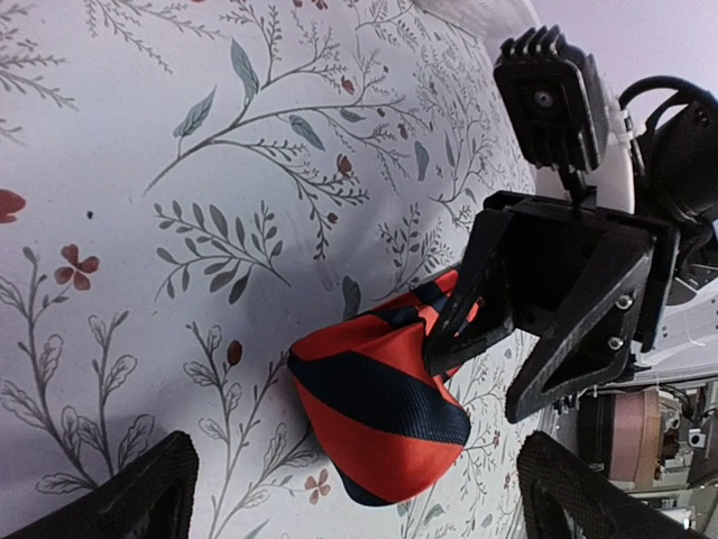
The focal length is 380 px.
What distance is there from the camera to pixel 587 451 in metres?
0.73

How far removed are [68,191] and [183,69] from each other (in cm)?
6.2

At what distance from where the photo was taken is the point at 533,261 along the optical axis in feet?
0.55

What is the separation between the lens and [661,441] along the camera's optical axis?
646 mm

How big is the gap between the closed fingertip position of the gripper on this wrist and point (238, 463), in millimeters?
43

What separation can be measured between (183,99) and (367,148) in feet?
0.35

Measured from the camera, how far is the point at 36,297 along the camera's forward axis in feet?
0.23

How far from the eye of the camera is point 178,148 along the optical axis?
11.1 cm

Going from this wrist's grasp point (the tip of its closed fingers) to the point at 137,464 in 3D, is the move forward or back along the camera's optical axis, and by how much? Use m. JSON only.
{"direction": "back", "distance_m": 0.023}

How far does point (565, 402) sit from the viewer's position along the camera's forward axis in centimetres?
51.4

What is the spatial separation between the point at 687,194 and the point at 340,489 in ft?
0.74

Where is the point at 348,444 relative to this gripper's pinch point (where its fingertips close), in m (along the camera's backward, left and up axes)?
(-0.021, 0.003, -0.006)

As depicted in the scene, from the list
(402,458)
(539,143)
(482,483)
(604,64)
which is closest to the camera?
(402,458)

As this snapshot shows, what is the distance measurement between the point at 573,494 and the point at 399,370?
0.07 m

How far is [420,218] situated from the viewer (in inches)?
9.15

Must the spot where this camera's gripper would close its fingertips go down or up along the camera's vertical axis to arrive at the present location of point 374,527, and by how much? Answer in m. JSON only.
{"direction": "down", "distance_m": 0.073}

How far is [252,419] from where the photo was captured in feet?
0.38

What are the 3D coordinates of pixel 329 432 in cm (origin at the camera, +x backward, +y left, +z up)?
(-11.8, 0.9, -5.5)

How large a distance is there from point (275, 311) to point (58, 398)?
0.08 meters

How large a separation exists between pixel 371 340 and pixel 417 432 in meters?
0.03

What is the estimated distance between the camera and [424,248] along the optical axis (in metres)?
0.23

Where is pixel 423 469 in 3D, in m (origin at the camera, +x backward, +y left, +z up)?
(-0.113, -0.022, -0.068)

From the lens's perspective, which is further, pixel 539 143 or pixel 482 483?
pixel 482 483

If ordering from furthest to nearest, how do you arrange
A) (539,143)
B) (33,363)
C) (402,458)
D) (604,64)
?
(604,64) > (539,143) > (402,458) > (33,363)

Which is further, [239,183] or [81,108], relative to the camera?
[239,183]

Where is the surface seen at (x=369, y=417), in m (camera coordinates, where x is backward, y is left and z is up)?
(-0.113, -0.004, -0.047)

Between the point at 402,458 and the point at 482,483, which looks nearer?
the point at 402,458
